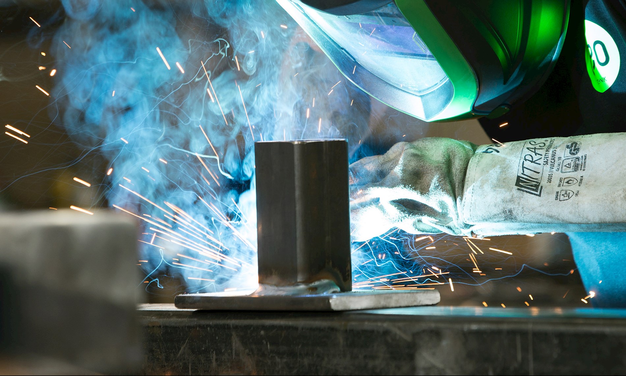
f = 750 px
I'd like the distance from the camera to the steel base plate.
A) 41.6 cm
B) 63.5 cm
Answer: B
